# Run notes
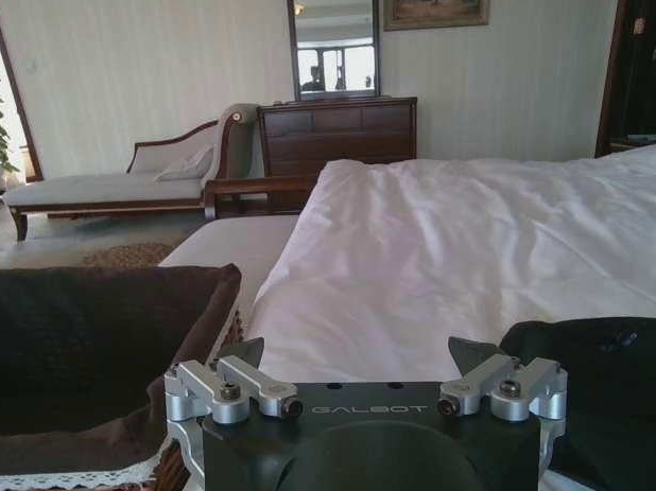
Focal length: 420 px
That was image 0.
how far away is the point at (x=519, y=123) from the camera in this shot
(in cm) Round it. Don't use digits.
Three hundred thirty-five centimetres.
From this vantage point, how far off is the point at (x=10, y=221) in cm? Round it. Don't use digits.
Three hundred sixty-three centimetres.
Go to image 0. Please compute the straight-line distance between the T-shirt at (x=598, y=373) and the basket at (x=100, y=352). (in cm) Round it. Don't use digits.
Fifty-nine centimetres.
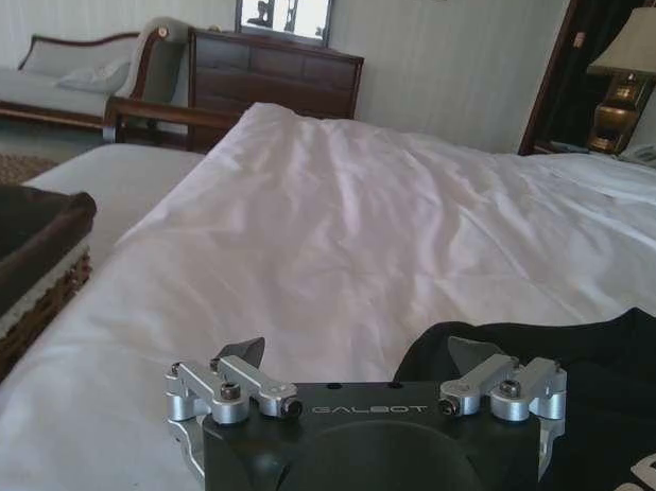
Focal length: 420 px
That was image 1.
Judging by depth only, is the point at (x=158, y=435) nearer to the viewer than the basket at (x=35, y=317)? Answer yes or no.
Yes.
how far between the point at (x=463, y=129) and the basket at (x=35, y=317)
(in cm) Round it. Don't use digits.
Three hundred fifty-six centimetres.
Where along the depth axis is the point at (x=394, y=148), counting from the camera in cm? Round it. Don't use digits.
One hundred thirteen centimetres.
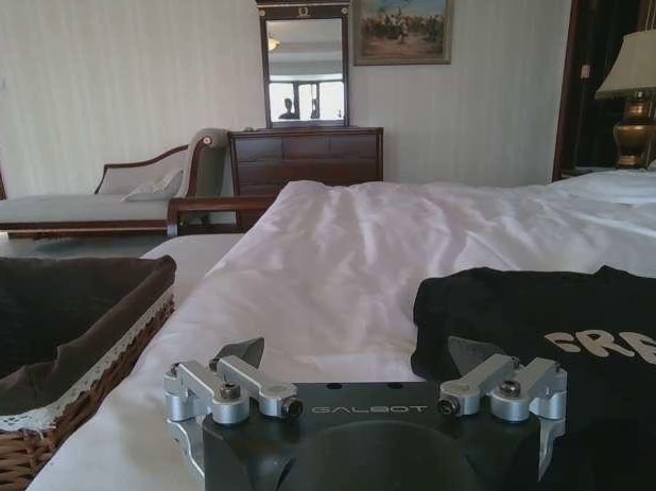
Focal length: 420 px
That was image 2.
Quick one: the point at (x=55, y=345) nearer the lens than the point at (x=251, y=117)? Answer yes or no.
Yes.
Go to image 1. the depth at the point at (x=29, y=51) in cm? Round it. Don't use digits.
Two hundred ninety centimetres.
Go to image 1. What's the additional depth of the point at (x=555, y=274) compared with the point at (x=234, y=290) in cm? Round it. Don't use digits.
Nineteen centimetres.
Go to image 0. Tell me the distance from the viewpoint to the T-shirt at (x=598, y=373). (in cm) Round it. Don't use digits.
Thirty-four centimetres.
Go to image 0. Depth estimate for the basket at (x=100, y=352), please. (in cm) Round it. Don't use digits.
Fifty-eight centimetres.
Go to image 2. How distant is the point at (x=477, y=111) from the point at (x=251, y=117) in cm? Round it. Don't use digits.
One hundred eighty-six centimetres.
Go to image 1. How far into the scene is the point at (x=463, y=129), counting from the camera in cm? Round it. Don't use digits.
Three hundred forty-six centimetres.
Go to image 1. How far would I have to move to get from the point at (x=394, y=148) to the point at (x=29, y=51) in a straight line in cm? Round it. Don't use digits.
Three hundred four centimetres.
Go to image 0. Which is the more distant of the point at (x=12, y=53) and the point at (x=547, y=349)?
The point at (x=12, y=53).
